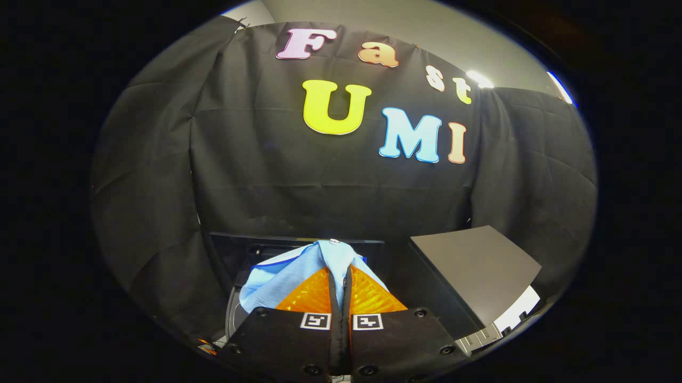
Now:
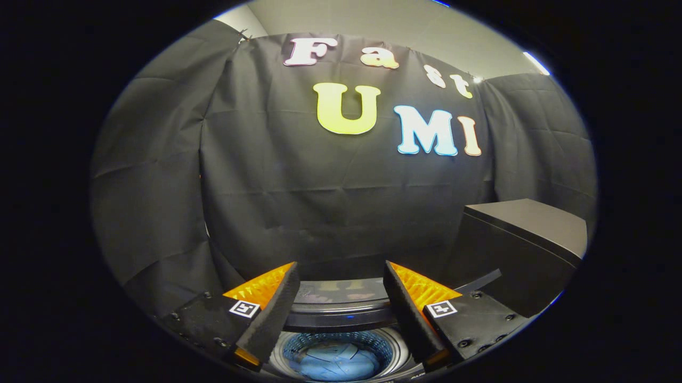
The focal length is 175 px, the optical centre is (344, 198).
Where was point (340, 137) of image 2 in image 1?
[323, 137]
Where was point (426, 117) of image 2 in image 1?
[414, 122]
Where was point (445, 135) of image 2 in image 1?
[429, 142]
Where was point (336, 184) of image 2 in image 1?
[315, 182]
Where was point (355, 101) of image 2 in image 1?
[344, 100]
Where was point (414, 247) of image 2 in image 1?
[382, 240]
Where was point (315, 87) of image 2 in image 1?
[305, 84]
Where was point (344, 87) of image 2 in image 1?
[334, 85]
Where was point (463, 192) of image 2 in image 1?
[437, 197]
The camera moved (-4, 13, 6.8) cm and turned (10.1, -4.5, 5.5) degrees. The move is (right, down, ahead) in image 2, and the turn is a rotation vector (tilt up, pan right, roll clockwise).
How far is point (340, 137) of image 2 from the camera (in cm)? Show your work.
Same point in image 1: (323, 137)
Lens distortion: too large to triangulate
Estimated depth ~ 70.6 cm
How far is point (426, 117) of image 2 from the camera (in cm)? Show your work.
Same point in image 1: (414, 122)
Lens distortion: too large to triangulate
Estimated depth ~ 75.6 cm
